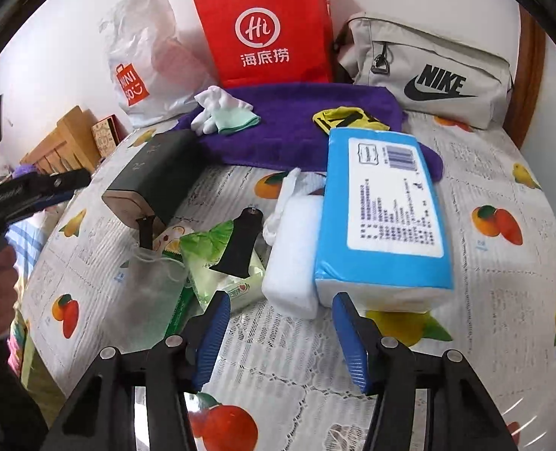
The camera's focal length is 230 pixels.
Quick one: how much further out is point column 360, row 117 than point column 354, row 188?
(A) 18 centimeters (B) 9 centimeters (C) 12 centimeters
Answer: (C)
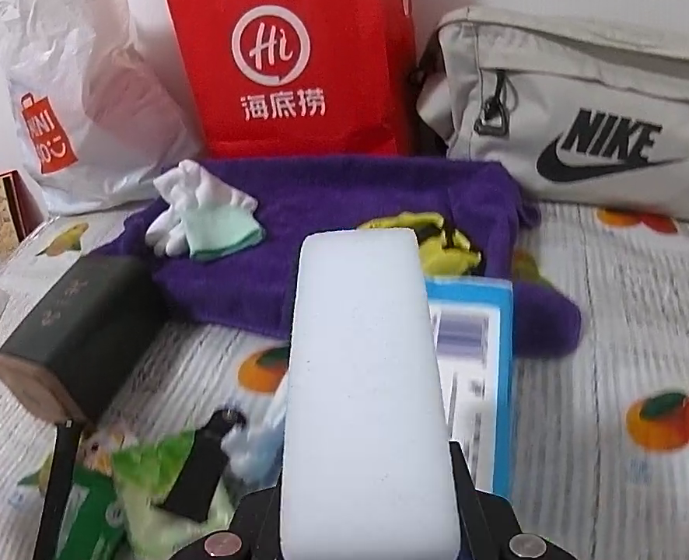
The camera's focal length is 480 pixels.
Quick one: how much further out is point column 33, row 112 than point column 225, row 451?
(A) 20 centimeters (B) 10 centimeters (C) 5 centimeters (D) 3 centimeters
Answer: (A)
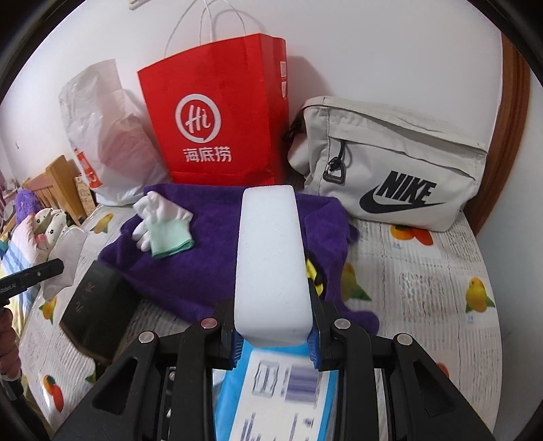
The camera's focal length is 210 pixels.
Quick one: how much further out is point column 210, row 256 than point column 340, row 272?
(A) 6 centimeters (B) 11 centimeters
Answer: (A)
